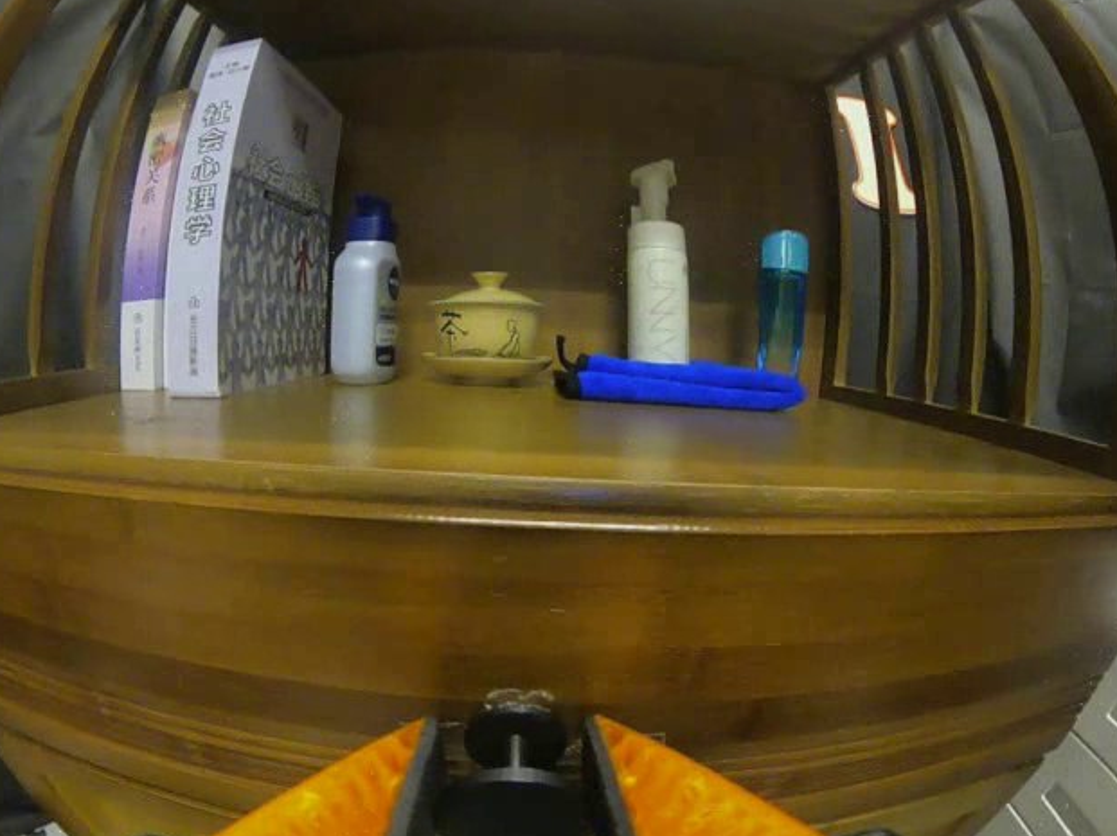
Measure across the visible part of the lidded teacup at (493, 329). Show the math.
True span ≈ 6.6 cm
Endpoints: (436, 329), (538, 329)
Span in the image = 538 - 436 = 102 px
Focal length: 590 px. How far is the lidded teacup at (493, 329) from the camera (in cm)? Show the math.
Depth = focal length * true span / span in the image = 590 * 6.6 / 102 = 38.2 cm
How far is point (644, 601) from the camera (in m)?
0.149
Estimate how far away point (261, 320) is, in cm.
31.8
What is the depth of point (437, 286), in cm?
46.6
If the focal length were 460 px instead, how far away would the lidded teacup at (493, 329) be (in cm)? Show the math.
Depth = focal length * true span / span in the image = 460 * 6.6 / 102 = 29.8 cm
